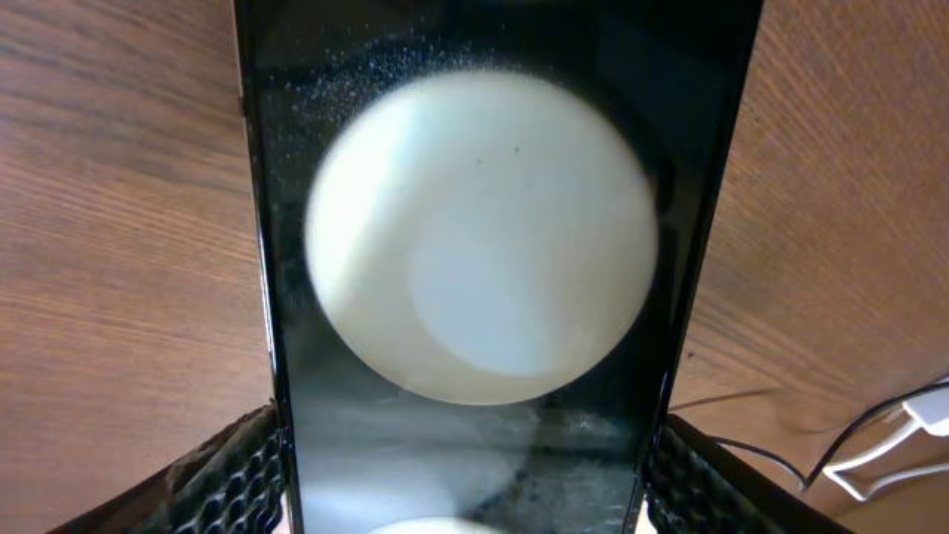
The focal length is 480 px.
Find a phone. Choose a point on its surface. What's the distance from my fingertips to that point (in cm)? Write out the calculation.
Where the fingertips would meet: at (470, 438), depth ≈ 9.5 cm
Phone: at (519, 466), depth ≈ 9.4 cm
Ahead = object depth - fingertip depth = 9.4 - 9.5 = -0.1 cm
Right of the fingertips ≈ 1.0 cm
Down from the fingertips ≈ 0.5 cm
Distance = sqrt(ahead^2 + right^2 + down^2) = sqrt((-0.1)^2 + 1.0^2 + 0.5^2) = 1.1 cm
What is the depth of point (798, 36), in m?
0.137
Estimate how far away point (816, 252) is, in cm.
21.4
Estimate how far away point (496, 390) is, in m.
0.086
